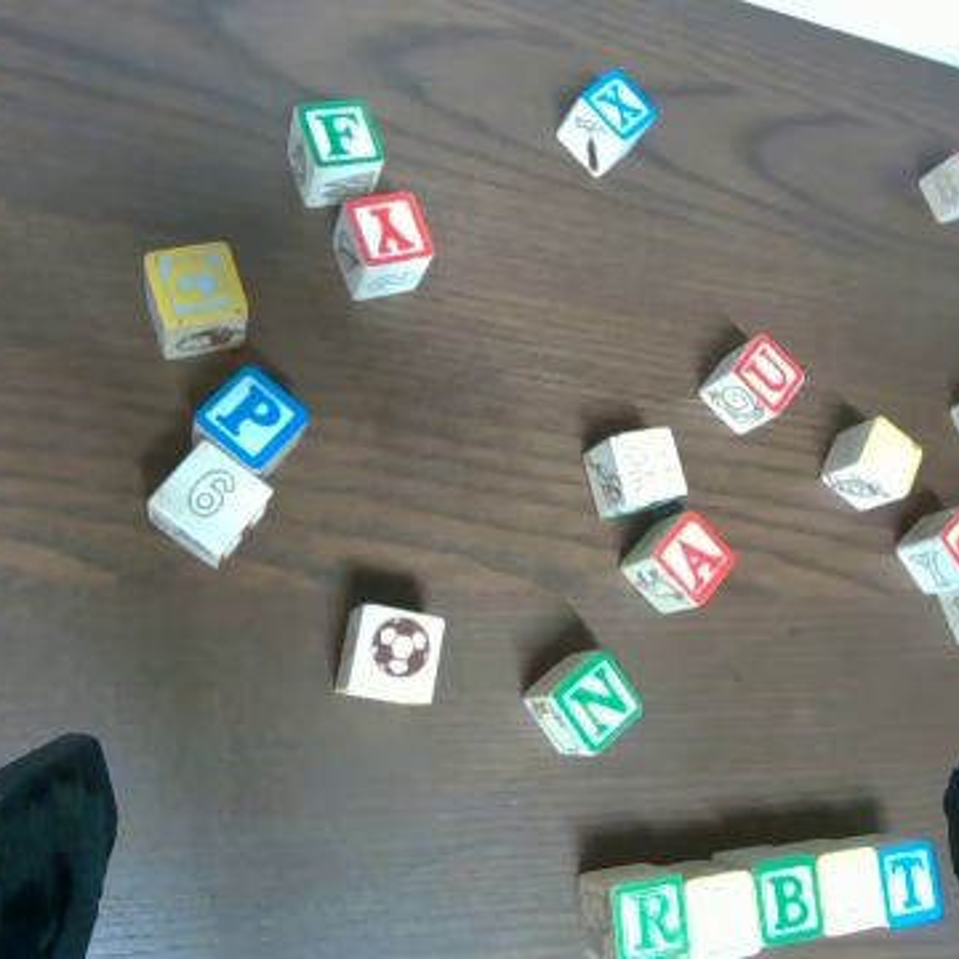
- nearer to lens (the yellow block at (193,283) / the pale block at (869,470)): the yellow block
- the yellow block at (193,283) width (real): 3.0 cm
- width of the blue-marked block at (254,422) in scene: 3.3 cm
